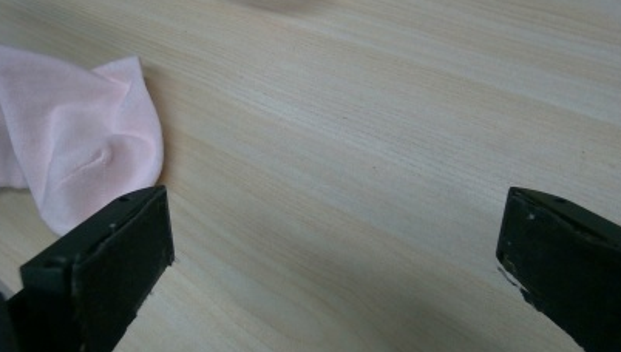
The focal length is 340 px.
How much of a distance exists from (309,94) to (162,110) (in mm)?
81

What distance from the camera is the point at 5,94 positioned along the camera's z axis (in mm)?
167

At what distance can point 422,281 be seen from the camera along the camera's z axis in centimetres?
12.8

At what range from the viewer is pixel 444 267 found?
0.422 feet

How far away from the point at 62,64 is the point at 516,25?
23.1cm

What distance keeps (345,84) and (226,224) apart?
0.088 meters

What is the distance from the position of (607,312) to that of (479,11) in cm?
15.2

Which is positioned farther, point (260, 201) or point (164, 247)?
point (260, 201)

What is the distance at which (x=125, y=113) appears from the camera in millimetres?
180

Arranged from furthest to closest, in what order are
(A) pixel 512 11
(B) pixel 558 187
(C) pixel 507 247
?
(A) pixel 512 11 > (B) pixel 558 187 > (C) pixel 507 247

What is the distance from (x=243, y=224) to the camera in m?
0.149

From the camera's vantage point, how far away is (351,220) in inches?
5.56

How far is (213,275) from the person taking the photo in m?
0.143

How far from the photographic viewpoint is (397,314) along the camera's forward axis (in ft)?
0.412

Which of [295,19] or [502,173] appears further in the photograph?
[295,19]

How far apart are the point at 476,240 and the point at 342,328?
62mm

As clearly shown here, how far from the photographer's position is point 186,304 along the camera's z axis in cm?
14.1

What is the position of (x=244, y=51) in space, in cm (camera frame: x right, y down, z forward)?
(-3.6, -6.9, 18.4)

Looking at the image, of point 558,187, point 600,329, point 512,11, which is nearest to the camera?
point 600,329

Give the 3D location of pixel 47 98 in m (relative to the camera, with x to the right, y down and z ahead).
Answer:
(-0.141, -0.042, 0.175)

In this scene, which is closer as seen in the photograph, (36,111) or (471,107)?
(471,107)

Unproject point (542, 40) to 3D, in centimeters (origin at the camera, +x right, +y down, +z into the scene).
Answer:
(10.6, -6.2, 15.5)

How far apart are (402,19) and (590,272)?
14.7 centimetres
